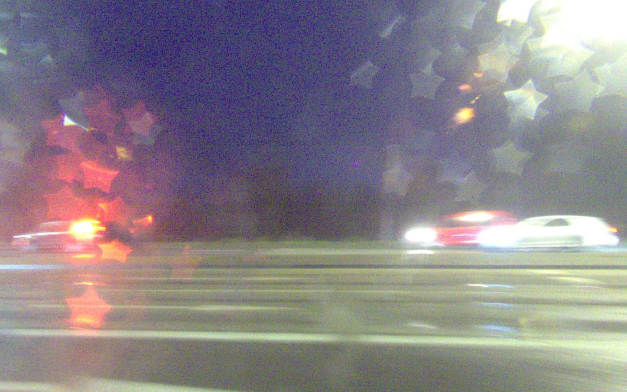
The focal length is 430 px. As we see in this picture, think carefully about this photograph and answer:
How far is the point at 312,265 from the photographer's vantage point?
38.5ft

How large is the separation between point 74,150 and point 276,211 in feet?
70.6

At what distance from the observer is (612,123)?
3586 cm

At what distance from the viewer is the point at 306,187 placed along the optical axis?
37.7 meters

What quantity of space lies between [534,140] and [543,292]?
35.5 metres

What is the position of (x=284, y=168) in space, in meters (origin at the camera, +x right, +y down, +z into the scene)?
(-2.37, -2.10, 34.33)

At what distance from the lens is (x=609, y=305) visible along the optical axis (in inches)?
267

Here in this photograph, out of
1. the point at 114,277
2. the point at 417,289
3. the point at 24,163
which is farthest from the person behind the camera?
the point at 24,163

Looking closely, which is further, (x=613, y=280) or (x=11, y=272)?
(x=11, y=272)

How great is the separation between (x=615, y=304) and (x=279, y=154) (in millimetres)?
31932

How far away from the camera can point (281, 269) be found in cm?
1150

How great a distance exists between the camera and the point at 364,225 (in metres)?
34.6

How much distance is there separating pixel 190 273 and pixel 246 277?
1704 mm

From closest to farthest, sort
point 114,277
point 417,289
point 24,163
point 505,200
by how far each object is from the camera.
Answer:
point 417,289, point 114,277, point 505,200, point 24,163

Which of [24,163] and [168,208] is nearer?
[24,163]

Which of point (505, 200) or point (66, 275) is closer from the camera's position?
point (66, 275)

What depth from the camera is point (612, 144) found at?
35.1m

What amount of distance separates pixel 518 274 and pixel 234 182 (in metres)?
34.6

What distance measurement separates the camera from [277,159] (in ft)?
124

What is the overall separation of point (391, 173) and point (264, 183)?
12539 millimetres

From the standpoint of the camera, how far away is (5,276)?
10.3 m

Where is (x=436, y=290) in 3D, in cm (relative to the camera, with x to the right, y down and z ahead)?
(223, 168, 809)

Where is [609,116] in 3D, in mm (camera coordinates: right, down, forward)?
(22990, -5962, 36673)
